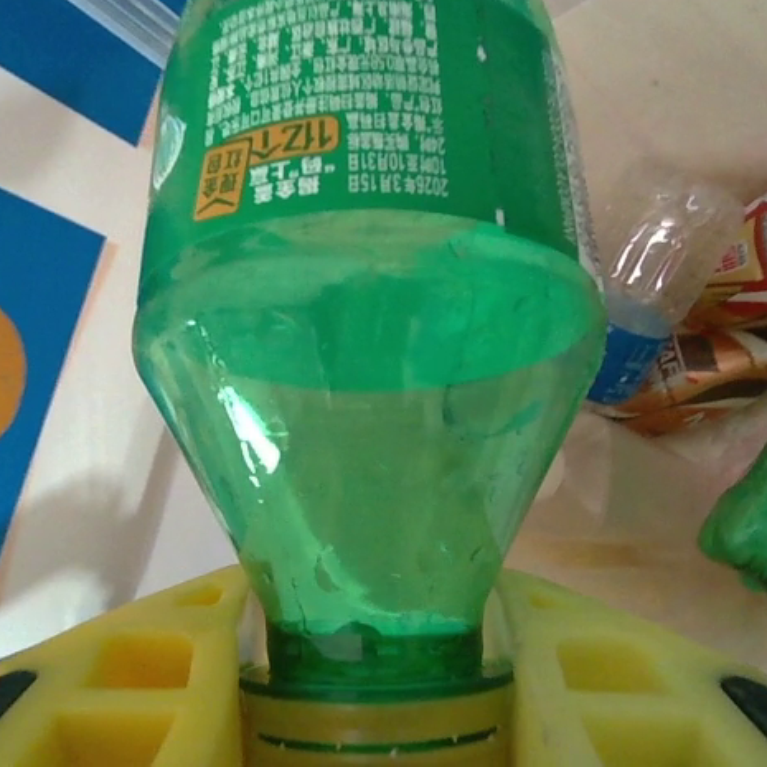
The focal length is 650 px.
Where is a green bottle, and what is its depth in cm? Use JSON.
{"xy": [368, 334], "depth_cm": 6.5}
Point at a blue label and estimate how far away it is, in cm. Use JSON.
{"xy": [632, 353], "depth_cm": 33.4}
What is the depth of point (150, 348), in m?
0.072
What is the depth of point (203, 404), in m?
0.069
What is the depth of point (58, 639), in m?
0.069
